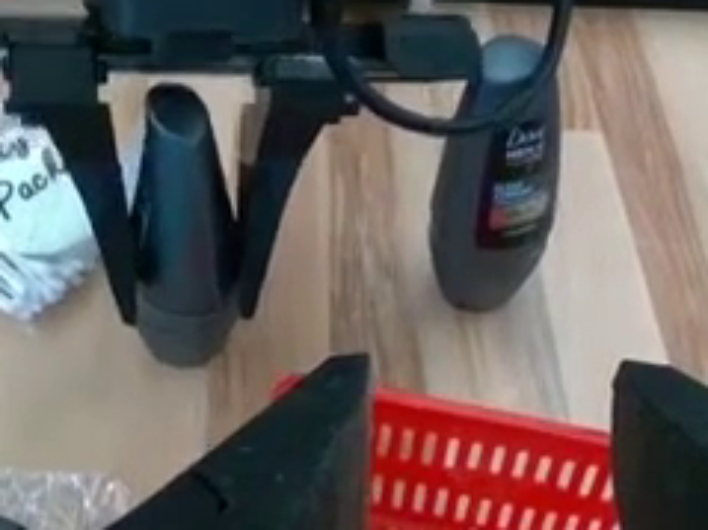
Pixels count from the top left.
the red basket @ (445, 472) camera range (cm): 30
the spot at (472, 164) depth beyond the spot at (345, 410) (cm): 24
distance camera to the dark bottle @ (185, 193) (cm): 30
